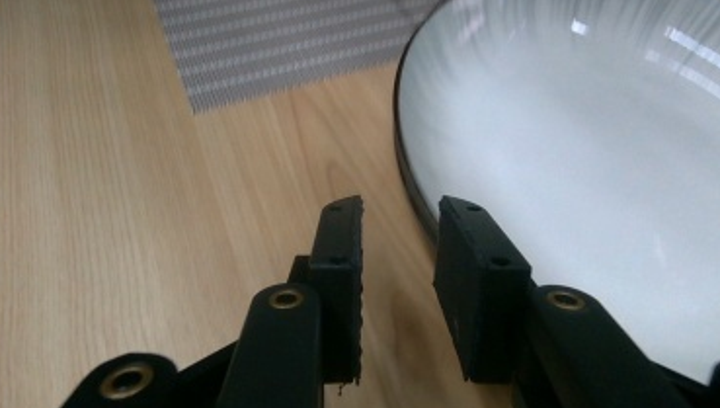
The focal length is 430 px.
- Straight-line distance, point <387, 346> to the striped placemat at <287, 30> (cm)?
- 16.0 cm
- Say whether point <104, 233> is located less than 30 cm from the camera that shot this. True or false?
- True
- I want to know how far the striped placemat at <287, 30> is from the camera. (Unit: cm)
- 21.3 cm
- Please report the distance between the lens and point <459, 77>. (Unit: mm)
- 169 mm
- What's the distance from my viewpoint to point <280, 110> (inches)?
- 7.3 in
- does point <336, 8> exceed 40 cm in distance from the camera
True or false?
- False
